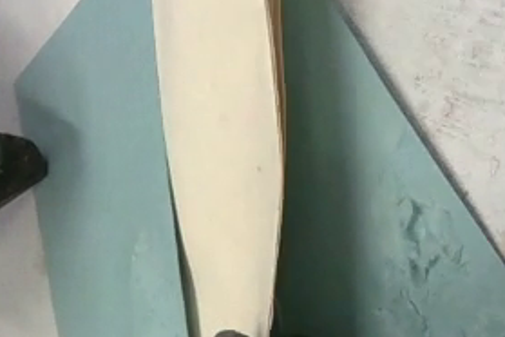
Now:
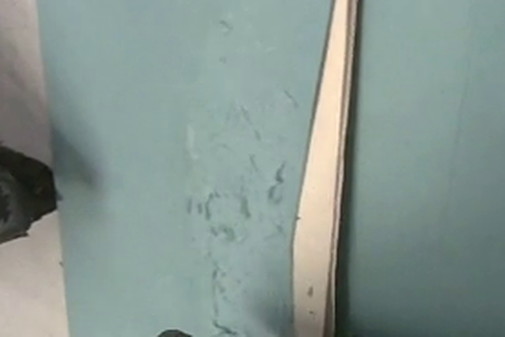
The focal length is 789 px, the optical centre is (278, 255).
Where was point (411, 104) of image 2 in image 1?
out of view
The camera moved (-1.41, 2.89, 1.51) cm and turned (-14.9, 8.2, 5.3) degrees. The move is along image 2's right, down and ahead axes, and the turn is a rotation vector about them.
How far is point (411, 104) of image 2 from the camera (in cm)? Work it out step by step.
In image 1: out of view, so can't triangulate
Depth ≈ 12.3 cm
